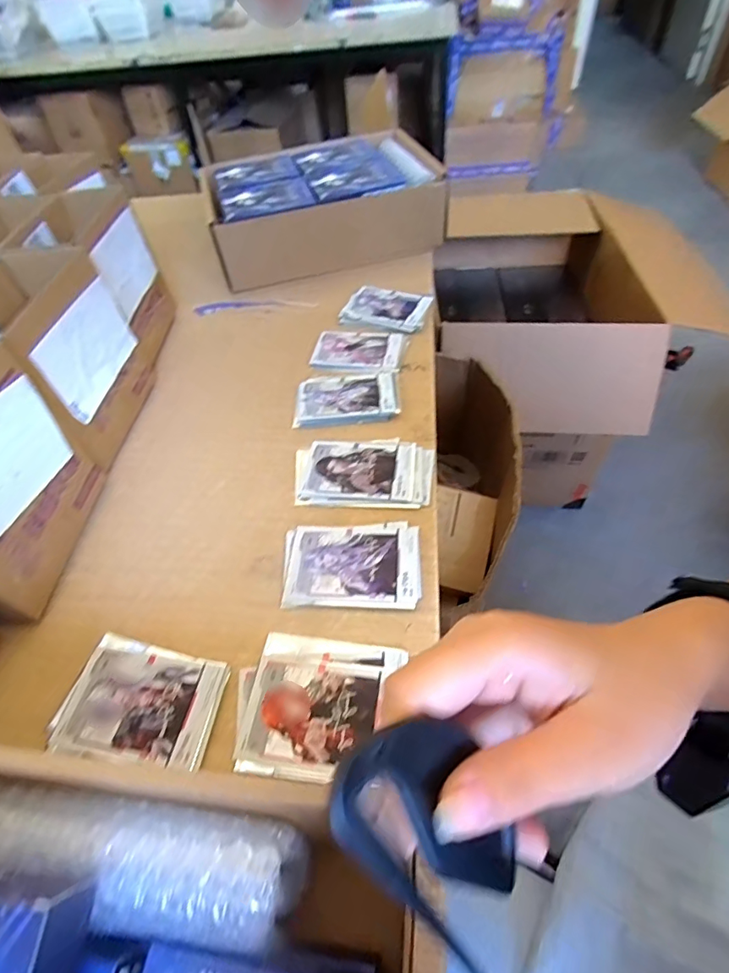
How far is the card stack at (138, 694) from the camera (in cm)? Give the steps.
Endpoints: (67, 693), (212, 731)
Real span: about 10.1 cm
Span in the image = sqrt((212 - 67)^2 + (731 - 693)^2) = 150 px
Focal length: about 470 px
Distance = focal length * real span / span in the image = 470 * 10.1 / 150 = 31.6 cm
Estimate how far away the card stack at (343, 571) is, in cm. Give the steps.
Endpoints: (284, 564), (421, 567)
Real span: about 10.9 cm
Span in the image = sqrt((421 - 284)^2 + (567 - 564)^2) = 137 px
Distance = focal length * real span / span in the image = 470 * 10.9 / 137 = 37.4 cm
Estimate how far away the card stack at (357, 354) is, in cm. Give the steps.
Endpoints: (313, 350), (404, 353)
Real span: about 10.6 cm
Span in the image = sqrt((404 - 313)^2 + (353 - 350)^2) = 91 px
Distance = focal length * real span / span in the image = 470 * 10.6 / 91 = 54.7 cm
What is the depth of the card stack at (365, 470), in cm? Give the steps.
Endpoints: (295, 471), (433, 475)
Real span: about 12.7 cm
Span in the image = sqrt((433 - 295)^2 + (475 - 471)^2) = 138 px
Distance = focal length * real span / span in the image = 470 * 12.7 / 138 = 43.3 cm
